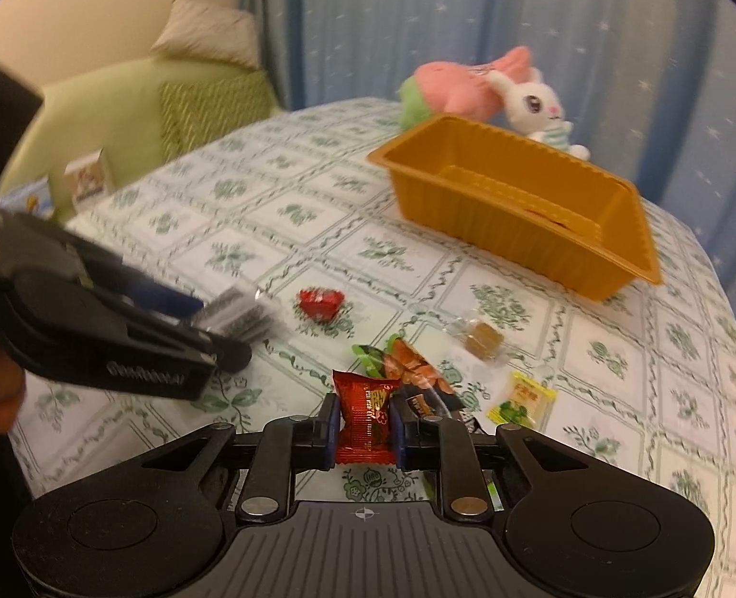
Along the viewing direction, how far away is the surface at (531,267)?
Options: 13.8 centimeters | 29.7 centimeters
29.7 centimeters
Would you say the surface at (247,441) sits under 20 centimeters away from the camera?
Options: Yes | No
Yes
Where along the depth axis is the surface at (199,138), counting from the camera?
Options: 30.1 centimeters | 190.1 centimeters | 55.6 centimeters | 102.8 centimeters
102.8 centimeters
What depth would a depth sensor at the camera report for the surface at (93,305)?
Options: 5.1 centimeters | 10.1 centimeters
10.1 centimeters
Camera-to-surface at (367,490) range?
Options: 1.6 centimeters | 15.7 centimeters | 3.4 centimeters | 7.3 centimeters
15.7 centimeters
